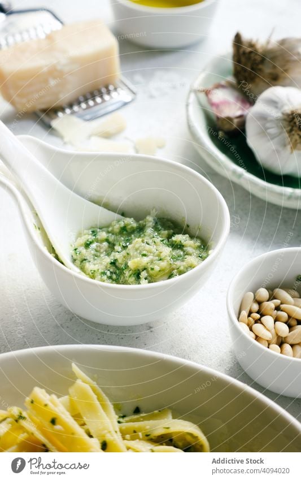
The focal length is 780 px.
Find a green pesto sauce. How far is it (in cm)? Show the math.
Location: (137, 251)
Edges: (72, 253), (207, 249)
Size in pixels = sqrt((207 - 72)^2 + (253 - 249)^2) = 135 px
Real size: about 5.9 cm
Distance from the camera = focal length * real size / size in pixels = 780 * 5.9 / 135 = 34.1 cm
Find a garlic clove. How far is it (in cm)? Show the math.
Location: (227, 106)
Edges: (216, 83), (240, 130)
Size in pixels = sqrt((240 - 216)^2 + (130 - 83)^2) = 53 px
Real size: about 2.8 cm
Distance from the camera = focal length * real size / size in pixels = 780 * 2.8 / 53 = 41.2 cm
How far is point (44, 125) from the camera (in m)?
0.442
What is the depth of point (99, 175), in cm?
36.3
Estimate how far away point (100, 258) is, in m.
0.339
